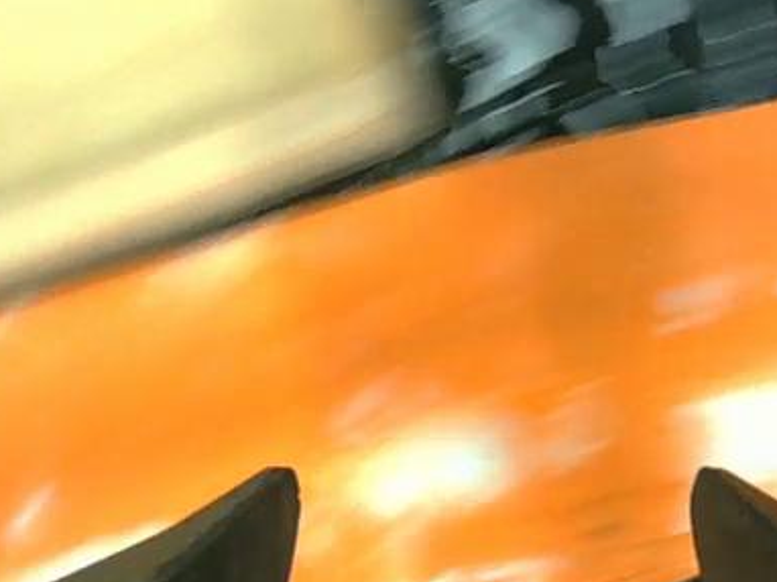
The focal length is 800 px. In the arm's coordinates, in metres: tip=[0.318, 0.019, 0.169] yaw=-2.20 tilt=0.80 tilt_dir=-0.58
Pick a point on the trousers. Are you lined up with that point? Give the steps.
Trousers: at (556, 351)
Spot straight below the gripper: (521, 405)
Offset right in the picture ≈ 0.014 m
Offset up in the picture ≈ 0.020 m
Picture right, in the arm's axes = (cos(yaw), sin(yaw)) = (cos(-2.20), sin(-2.20)) = (-0.589, -0.808)
Picture up, in the arm's axes = (-sin(yaw), cos(yaw)) = (0.808, -0.589)
Move = offset right × picture right + offset up × picture up = 0.014 × (-0.589, -0.808) + 0.020 × (0.808, -0.589) = (0.008, -0.023) m
Goal = tip + move = (0.318, 0.019) + (0.008, -0.023) = (0.326, -0.004) m
Distance to move = √(0.008² + (-0.023)²) = 0.024 m
Lined up (within 0.02 m)? 0.024 ≥ 0.02, so no
